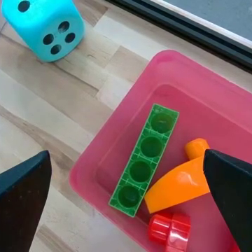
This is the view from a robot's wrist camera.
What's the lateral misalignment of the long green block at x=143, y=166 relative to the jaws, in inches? right 1.0 inches
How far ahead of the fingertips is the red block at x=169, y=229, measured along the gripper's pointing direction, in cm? approx. 7.0 centimeters
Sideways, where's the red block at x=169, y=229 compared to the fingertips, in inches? right 1.7 inches
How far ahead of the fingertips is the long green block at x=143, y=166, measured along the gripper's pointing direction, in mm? approx. 130 millimeters
